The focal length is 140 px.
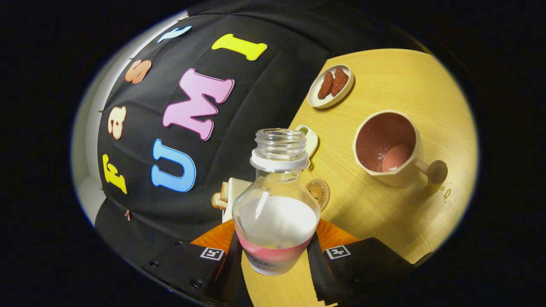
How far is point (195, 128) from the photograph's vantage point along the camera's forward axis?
1.874 feet

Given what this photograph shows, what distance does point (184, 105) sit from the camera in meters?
0.519

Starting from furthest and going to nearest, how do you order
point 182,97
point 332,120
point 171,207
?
point 171,207 > point 182,97 > point 332,120

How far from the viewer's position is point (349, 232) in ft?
0.612

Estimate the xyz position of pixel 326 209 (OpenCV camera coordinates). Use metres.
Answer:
(0.103, 0.118, 0.258)

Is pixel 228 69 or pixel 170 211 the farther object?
pixel 170 211

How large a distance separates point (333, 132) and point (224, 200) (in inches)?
15.46

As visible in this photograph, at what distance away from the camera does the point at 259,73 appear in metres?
0.554

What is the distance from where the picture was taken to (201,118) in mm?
563

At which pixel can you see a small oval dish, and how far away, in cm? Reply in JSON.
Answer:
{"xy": [330, 86], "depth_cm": 38.2}

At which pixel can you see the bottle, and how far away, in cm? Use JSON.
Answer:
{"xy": [276, 213], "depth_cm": 7.7}

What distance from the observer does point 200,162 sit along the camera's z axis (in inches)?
24.78

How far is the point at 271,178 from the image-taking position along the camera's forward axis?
7.9 cm

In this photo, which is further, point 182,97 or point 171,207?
point 171,207

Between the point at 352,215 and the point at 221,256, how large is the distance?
0.727 feet

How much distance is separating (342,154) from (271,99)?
488mm

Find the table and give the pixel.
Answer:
(392, 213)

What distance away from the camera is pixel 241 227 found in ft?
0.259

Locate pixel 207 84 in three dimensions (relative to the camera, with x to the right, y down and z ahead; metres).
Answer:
(-0.328, -0.406, 0.513)

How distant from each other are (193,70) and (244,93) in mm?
328
